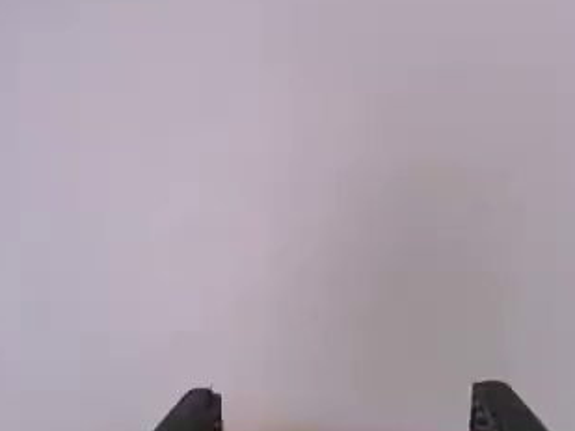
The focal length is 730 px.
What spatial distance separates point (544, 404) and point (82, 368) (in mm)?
130

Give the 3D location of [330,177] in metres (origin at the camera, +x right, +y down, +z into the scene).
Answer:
(0.012, -0.011, 0.206)

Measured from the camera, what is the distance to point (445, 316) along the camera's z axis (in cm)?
20.4

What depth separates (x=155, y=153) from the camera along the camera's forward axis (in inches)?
8.33

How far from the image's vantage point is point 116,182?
0.213 meters

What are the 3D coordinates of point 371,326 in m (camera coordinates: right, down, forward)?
(0.024, 0.031, 0.207)

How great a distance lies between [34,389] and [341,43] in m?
0.132

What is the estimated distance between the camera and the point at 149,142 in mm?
212

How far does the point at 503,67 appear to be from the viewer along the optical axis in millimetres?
199

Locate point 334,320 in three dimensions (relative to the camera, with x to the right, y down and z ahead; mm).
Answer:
(13, 29, 208)

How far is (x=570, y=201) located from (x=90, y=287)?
0.138m

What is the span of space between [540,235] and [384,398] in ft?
0.208

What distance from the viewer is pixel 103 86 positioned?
0.697ft

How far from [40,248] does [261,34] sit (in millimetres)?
88

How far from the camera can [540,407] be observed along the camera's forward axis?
0.202m

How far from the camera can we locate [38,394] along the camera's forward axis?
218 millimetres

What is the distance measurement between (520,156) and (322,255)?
0.062m

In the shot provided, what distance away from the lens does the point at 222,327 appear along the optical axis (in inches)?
8.32
